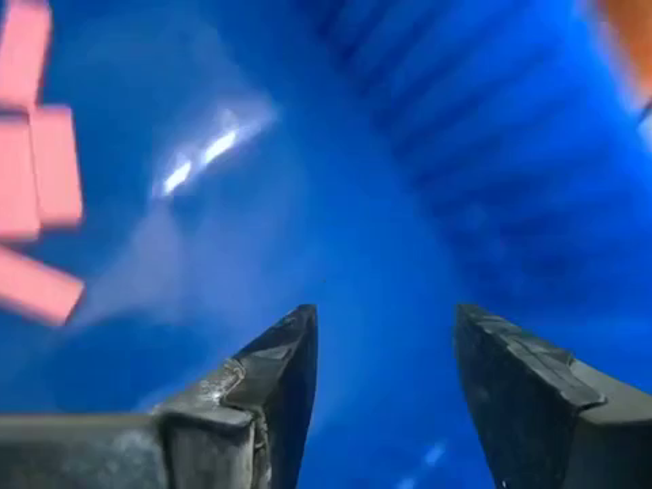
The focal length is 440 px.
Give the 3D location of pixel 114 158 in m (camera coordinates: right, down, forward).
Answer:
(-0.150, -0.062, 0.322)

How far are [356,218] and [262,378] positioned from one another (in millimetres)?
318

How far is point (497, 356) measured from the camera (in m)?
0.079

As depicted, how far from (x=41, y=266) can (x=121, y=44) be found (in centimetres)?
17.4

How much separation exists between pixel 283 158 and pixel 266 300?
4.64 inches

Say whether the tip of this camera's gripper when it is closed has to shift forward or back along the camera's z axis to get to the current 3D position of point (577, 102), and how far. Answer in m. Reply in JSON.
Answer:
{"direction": "forward", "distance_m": 0.134}

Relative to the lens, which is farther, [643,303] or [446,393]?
[446,393]

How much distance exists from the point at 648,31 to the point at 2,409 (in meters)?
0.644

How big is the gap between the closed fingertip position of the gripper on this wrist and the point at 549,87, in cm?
21.4

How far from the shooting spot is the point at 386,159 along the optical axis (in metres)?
0.390

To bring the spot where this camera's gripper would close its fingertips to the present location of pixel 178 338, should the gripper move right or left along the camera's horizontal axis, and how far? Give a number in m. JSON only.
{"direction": "left", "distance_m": 0.120}

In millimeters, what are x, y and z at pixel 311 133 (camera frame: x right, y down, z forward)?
(-12, -95, 379)

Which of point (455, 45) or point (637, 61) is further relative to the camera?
point (637, 61)

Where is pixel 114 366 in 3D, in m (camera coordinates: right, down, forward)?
(-0.140, 0.081, 0.297)

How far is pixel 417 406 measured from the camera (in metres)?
0.367

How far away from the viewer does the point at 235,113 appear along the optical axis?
35.9cm

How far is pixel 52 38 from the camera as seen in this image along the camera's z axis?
12.59 inches

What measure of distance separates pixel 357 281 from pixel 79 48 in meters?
0.272

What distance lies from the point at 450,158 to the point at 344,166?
94 mm

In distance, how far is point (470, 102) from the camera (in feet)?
0.969

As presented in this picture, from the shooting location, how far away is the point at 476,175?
32.2cm

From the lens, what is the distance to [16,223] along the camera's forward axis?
0.281 metres

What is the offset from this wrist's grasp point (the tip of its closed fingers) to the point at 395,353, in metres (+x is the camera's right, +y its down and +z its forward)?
(0.044, 0.073, 0.263)

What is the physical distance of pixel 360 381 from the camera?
14.07 inches
